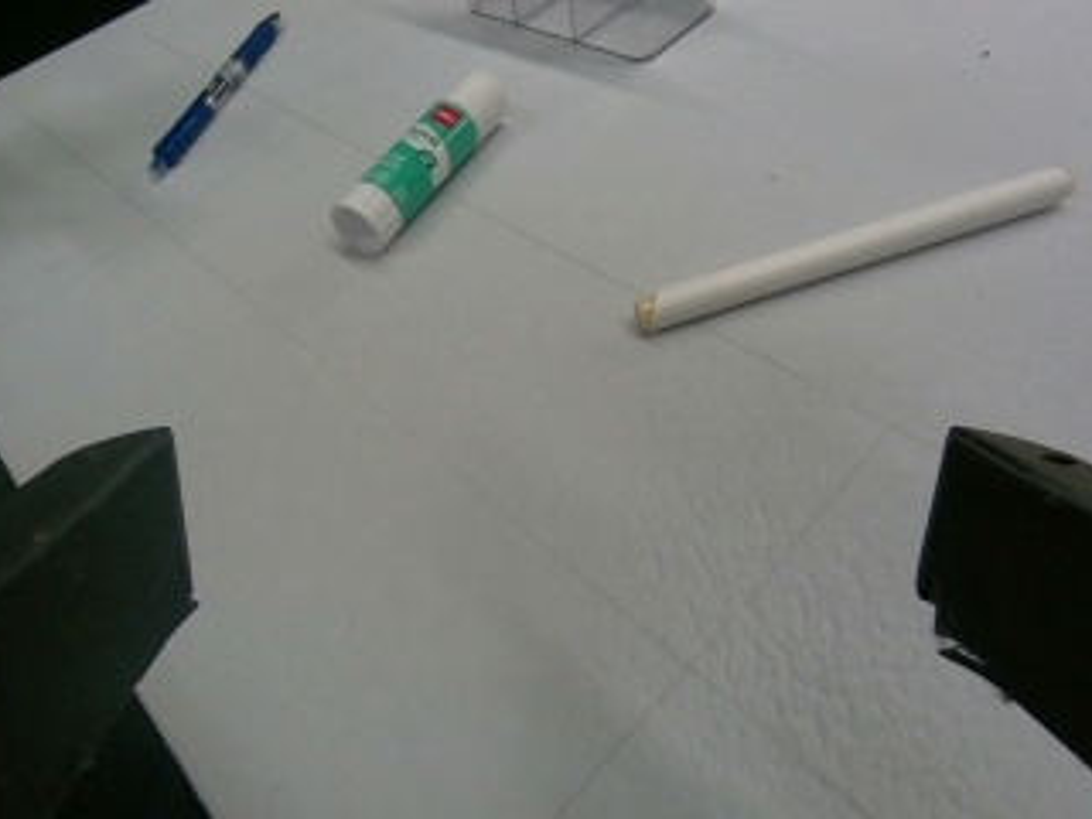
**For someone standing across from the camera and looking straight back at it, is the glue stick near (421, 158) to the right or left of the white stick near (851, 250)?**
right

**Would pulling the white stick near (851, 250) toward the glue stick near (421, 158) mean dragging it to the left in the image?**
yes

